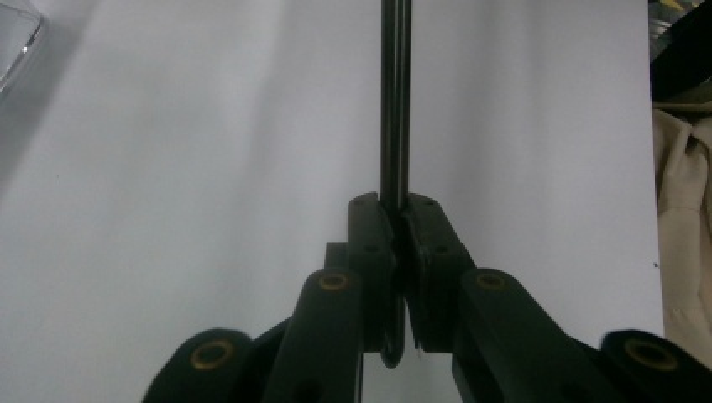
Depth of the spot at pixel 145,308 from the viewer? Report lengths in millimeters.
The camera is 134 mm from the spot at pixel 145,308.
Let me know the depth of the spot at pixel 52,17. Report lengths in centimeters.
Its depth is about 16.2 cm.
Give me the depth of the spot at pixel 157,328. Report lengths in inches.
Roughly 5.2 in.
